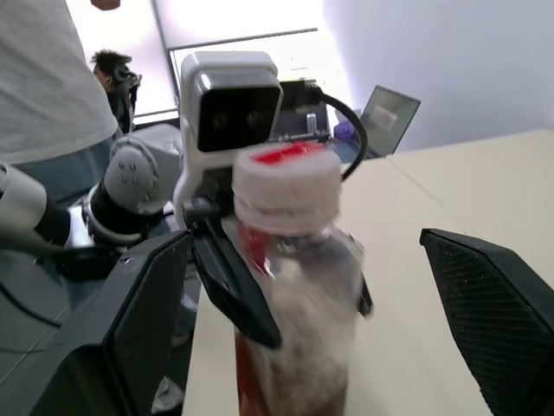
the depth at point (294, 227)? Approximately 10.9cm.
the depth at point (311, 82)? Approximately 18.2cm.
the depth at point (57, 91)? Approximately 78.0cm.
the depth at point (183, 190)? Approximately 18.5cm.
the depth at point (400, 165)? Approximately 68.0cm.
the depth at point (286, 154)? Approximately 12.2cm.
